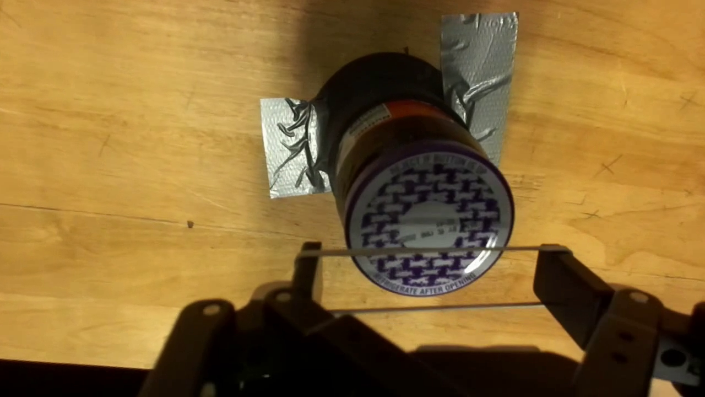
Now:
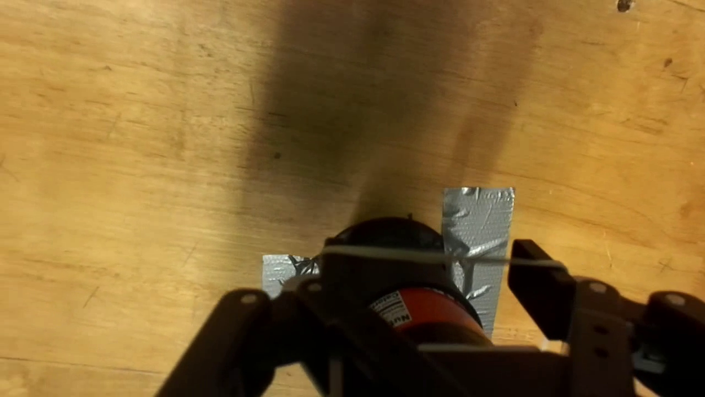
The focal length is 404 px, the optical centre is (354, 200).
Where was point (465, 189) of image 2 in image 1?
[463, 17]
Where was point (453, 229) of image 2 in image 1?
[452, 64]
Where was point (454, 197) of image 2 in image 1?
[452, 26]
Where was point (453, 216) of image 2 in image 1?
[451, 49]
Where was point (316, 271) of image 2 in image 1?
[313, 113]
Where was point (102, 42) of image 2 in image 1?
out of view
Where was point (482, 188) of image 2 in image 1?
[482, 14]
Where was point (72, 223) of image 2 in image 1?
[75, 69]
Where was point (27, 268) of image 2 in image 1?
[42, 117]
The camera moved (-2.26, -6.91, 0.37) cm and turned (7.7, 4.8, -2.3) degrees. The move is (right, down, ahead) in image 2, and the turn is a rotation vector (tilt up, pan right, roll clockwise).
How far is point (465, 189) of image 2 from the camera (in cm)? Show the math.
In image 1: (463, 17)
Lens distortion: small
Without the rotation = (463, 17) rotated by (-7.7, -4.8, 2.3) degrees = (429, 85)
Disparity in y = 85 - 189 = -104 px
Pixels from centre = 85 - 200 = -115 px
Depth = (focal length * move down - pixels from centre * move ahead) / disparity = (404 * (-6.91) - (-115) * 0.37) / (-104) = (-2791.64 - (-42.55)) / (-104) = -2749.09 / (-104) = 26.4 cm
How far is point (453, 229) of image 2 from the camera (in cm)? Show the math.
In image 1: (452, 64)
Lens distortion: small
Without the rotation = (452, 64) rotated by (-7.7, -4.8, 2.3) degrees = (418, 127)
Disparity in y = 127 - 229 = -102 px
Pixels from centre = 127 - 200 = -73 px
Depth = (focal length * move down - pixels from centre * move ahead) / disparity = (404 * (-6.91) - (-73) * 0.37) / (-102) = (-2791.64 - (-27.01)) / (-102) = -2764.63 / (-102) = 27.1 cm
